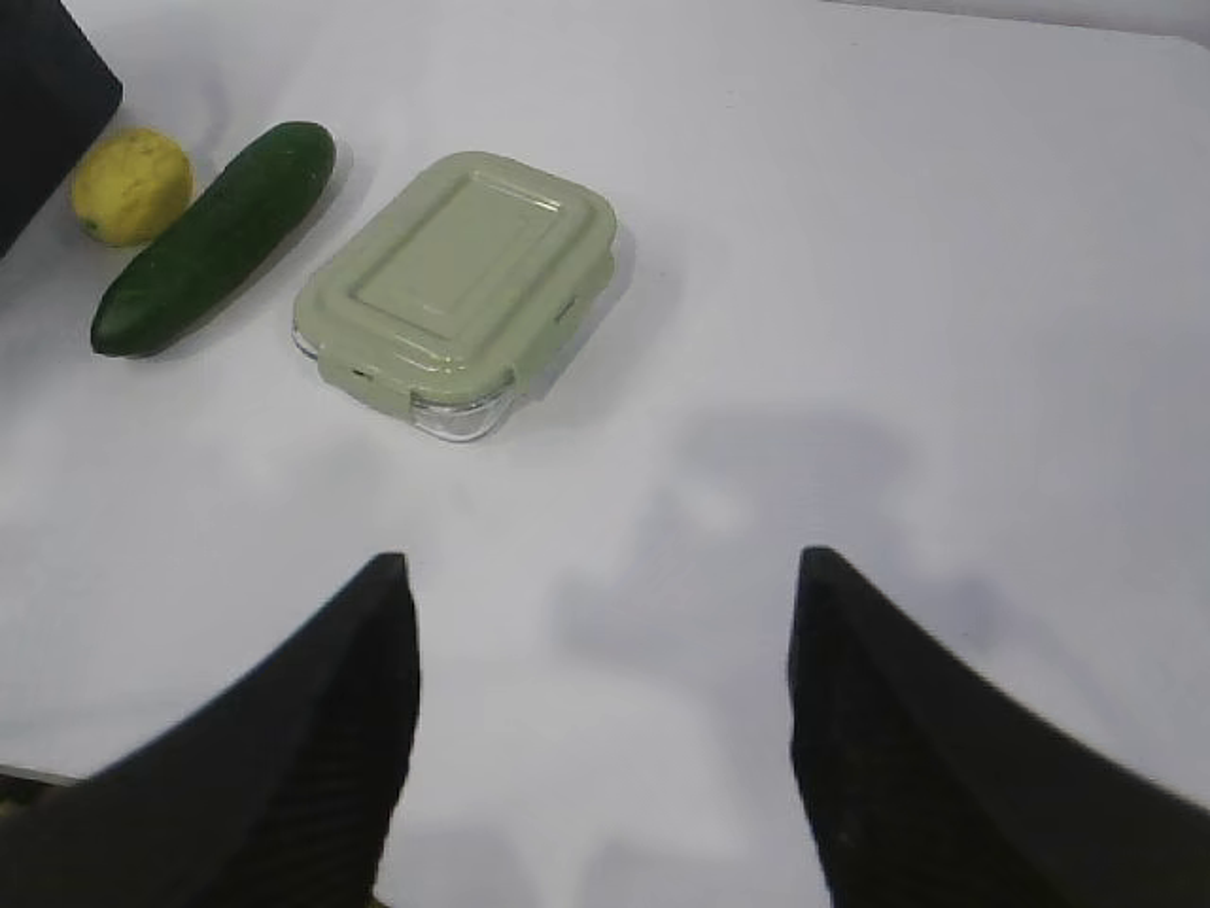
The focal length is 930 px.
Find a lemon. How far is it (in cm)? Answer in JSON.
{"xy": [133, 188], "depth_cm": 46.5}
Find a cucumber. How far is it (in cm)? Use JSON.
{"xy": [267, 190], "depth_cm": 46.6}
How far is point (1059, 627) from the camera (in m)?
0.380
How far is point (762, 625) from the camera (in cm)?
37.7
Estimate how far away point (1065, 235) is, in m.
0.516
